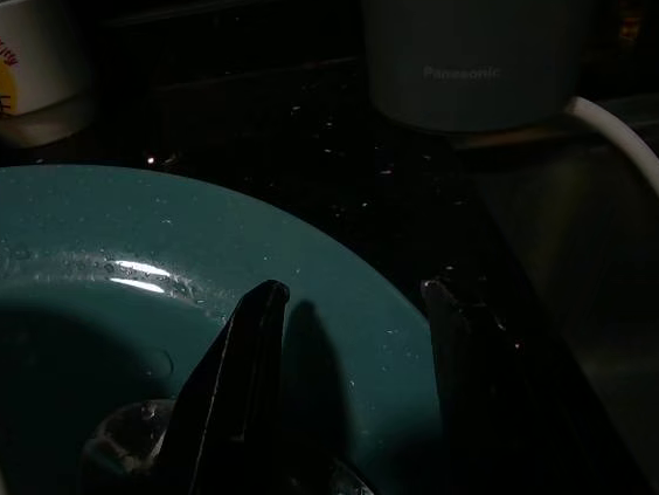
[INFO] 3D dist the wet teal ceramic plate at 120,279 to the surface at 494,61: 18.6 cm
[INFO] less depth (the surface at 184,159 vs the surface at 494,61): the surface at 494,61
[INFO] deeper of the surface at 396,362 and the wet teal ceramic plate at 120,279: the wet teal ceramic plate at 120,279
[INFO] closer to viewer the surface at 152,423 vs the surface at 84,270: the surface at 152,423
[INFO] the surface at 293,487 depth estimate: 10.1 cm
